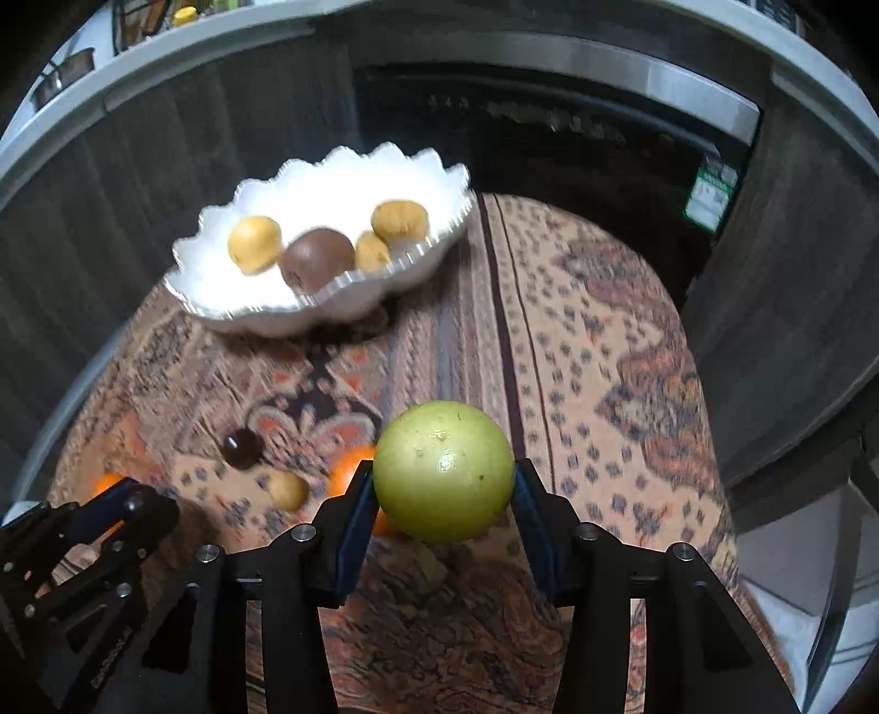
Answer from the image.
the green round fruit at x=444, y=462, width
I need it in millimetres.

Around 43 millimetres across.

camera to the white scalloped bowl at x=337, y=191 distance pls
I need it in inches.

About 13.3 inches.

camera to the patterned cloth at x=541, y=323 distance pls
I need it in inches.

Estimated at 9.8 inches.

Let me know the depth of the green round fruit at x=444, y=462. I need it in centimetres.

Somewhere near 9.2 centimetres.

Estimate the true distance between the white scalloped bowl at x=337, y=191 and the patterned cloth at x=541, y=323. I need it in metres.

roughly 0.278 metres

